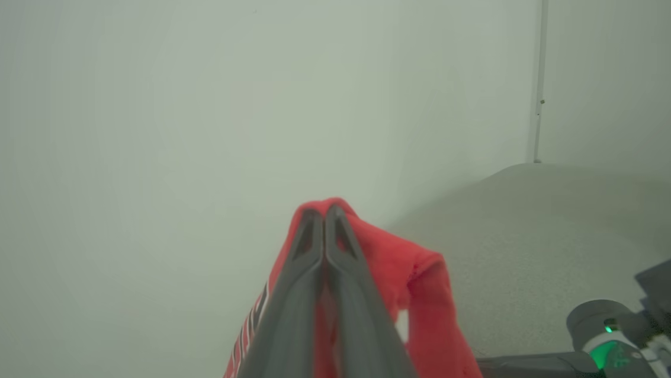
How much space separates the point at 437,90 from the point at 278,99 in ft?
1.497

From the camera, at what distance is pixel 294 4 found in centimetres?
62.4

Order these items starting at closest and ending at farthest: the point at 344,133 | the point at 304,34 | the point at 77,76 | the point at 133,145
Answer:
the point at 77,76, the point at 133,145, the point at 304,34, the point at 344,133

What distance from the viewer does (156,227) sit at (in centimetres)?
53.7

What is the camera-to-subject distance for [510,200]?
834 mm

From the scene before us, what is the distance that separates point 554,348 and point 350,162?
0.594 meters

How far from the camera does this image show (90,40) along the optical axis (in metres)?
0.424

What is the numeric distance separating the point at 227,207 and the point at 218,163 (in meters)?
0.099

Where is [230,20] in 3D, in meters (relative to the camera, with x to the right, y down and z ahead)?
(-0.203, -0.329, 0.552)

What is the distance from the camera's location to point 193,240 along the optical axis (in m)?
0.587

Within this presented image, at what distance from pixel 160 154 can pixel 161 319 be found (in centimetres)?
33.9

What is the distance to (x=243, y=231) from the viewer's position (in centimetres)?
65.6

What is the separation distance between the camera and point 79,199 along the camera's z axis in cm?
45.2

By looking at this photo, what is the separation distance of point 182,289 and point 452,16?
38.56 inches

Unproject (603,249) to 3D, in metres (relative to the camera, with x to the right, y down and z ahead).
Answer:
(0.544, 0.123, 0.564)

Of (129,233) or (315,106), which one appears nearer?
(129,233)

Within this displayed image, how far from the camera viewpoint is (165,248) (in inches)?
21.83

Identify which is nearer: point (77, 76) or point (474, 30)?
point (77, 76)

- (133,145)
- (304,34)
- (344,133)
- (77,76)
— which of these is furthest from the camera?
(344,133)

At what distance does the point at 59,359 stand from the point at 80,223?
0.255 metres

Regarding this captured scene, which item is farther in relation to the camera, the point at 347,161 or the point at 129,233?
the point at 347,161

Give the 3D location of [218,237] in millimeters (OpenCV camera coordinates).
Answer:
(-253, 106, 621)

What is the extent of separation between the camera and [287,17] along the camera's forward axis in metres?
0.623
